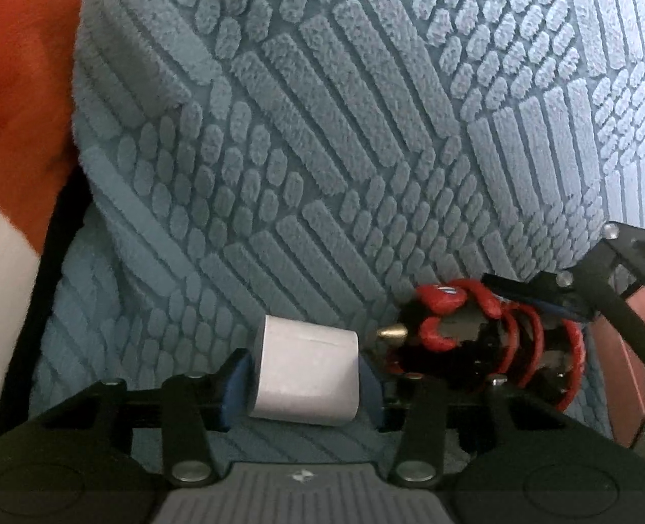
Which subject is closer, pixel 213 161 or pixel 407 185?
pixel 213 161

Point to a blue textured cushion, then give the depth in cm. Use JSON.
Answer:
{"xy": [331, 129], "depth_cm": 12.4}

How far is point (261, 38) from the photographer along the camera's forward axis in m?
0.097

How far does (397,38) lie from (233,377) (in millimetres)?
116

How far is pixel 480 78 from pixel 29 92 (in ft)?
0.485

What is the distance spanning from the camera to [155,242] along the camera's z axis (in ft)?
0.429

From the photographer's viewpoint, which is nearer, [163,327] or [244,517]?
[244,517]

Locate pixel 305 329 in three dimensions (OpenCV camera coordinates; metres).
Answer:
(-0.006, 0.025, 0.142)

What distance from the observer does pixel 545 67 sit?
0.110 meters

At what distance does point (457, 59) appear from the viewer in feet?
0.359

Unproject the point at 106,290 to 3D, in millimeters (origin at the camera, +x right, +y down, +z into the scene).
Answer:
(-81, 10, 128)

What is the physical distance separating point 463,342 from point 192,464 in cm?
12.1

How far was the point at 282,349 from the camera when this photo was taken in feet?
0.445

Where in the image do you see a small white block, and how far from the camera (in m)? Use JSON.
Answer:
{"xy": [305, 375], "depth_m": 0.134}

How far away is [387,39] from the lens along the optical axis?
10.4 centimetres

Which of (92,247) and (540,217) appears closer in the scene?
(92,247)

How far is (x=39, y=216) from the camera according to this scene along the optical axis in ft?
0.345

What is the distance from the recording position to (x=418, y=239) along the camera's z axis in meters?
0.168

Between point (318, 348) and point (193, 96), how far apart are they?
0.097m
